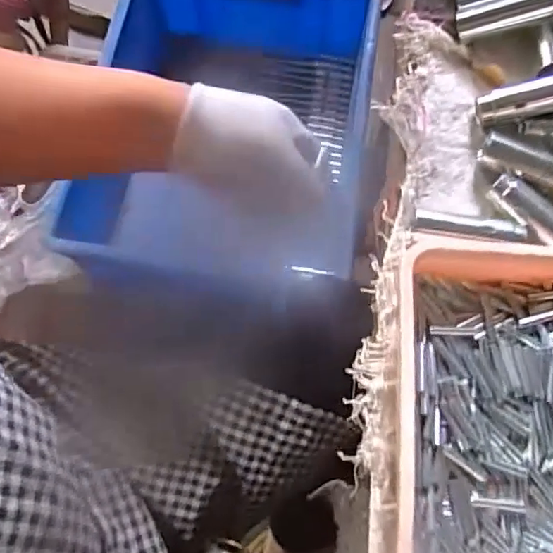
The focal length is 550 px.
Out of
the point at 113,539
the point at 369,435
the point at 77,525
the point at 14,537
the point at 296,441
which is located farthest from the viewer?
the point at 296,441

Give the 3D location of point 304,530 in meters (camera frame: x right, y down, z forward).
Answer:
(0.035, 0.309, 0.681)

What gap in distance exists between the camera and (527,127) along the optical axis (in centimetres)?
35.5

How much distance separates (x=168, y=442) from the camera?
1.413ft

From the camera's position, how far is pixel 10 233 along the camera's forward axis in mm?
591

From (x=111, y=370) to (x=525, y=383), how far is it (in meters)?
0.301

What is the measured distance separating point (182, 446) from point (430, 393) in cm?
21.7

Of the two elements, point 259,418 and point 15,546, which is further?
point 259,418

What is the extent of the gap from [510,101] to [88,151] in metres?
0.278

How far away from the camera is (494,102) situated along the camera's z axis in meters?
0.355

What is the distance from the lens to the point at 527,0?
1.177 feet

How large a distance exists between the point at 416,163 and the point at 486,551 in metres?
0.228

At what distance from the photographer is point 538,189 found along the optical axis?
13.56 inches

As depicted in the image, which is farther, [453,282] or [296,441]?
[296,441]

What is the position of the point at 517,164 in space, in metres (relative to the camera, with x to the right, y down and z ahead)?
(0.155, -0.072, 0.346)

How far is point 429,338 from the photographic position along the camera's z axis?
31.3 cm

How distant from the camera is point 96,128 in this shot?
0.348 metres

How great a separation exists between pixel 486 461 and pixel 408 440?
0.142ft

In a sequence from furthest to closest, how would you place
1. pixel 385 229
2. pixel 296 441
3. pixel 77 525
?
pixel 296 441, pixel 385 229, pixel 77 525

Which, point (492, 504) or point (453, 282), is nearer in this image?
point (492, 504)

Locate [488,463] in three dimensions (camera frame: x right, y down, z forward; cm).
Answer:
(11.4, 10.0, 29.4)

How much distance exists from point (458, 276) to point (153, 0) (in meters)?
0.598

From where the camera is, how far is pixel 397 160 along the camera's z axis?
1.192 feet
